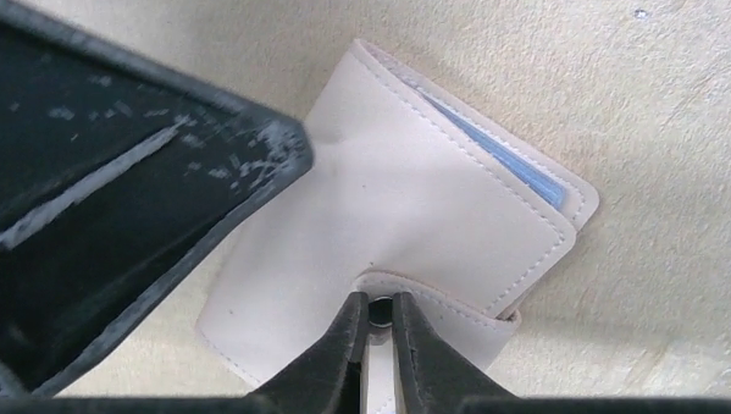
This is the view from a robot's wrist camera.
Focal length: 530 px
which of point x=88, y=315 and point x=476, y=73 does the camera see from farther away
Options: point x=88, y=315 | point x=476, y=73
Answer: point x=476, y=73
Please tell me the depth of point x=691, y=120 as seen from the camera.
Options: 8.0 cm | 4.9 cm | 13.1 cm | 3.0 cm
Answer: 13.1 cm
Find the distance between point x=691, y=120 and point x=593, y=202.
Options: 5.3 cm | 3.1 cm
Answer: 3.1 cm
